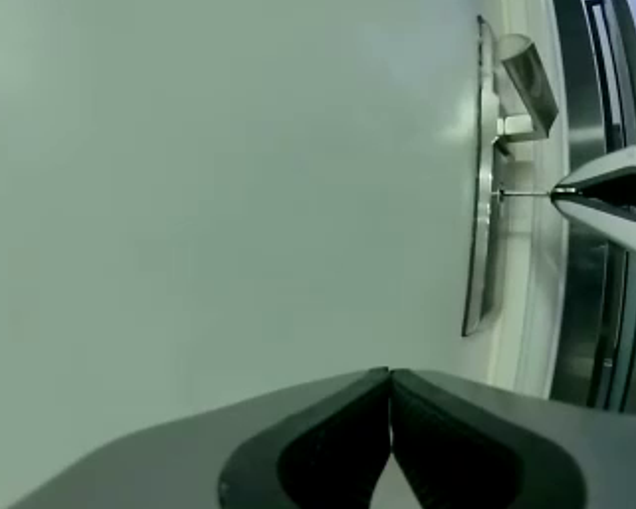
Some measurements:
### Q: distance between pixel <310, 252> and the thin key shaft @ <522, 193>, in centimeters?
24.5 cm

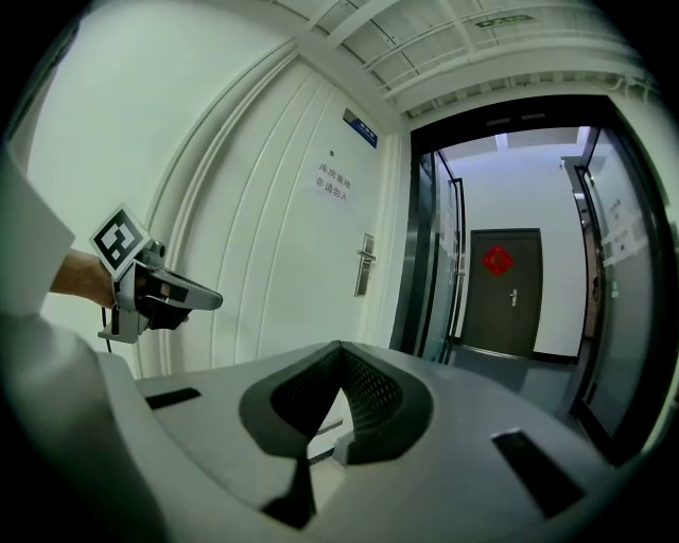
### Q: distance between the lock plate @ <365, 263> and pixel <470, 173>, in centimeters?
408.8 cm

